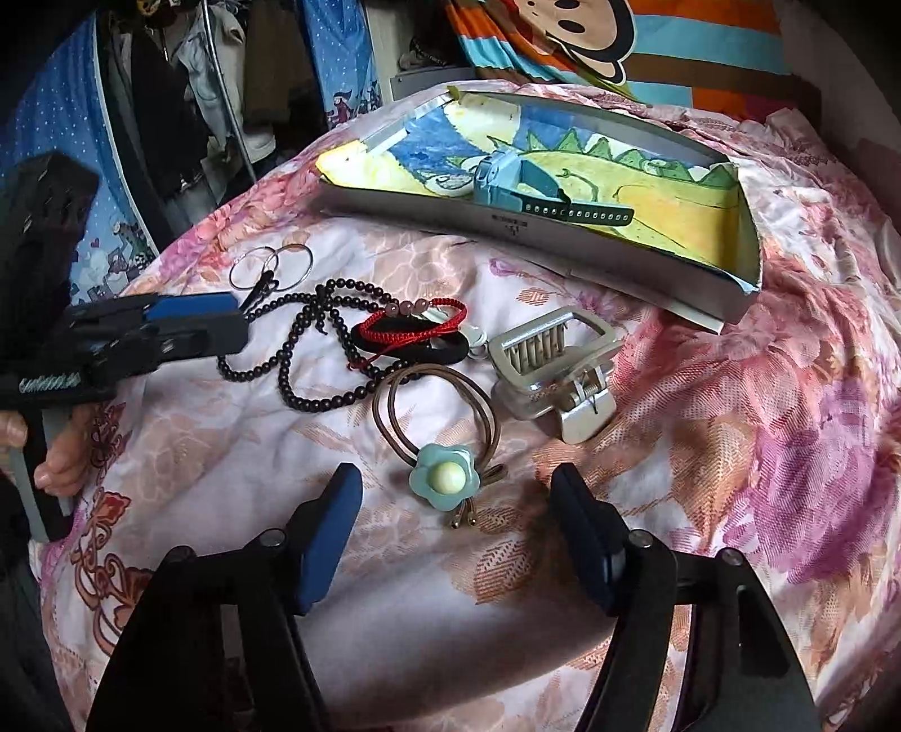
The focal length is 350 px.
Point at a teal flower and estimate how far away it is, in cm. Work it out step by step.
Position in the image: (445, 478)
Edges: (410, 475), (479, 480)
Span in pixels = √((479 − 410)² + (480 − 475)²) = 69 px
Physical span ≈ 2.4 cm
Distance from the camera = focal length × physical span / span in pixels = 350 × 2.4 / 69 = 12.2 cm
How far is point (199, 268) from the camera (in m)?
0.21
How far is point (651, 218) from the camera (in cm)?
21.8
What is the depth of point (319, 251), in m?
0.24
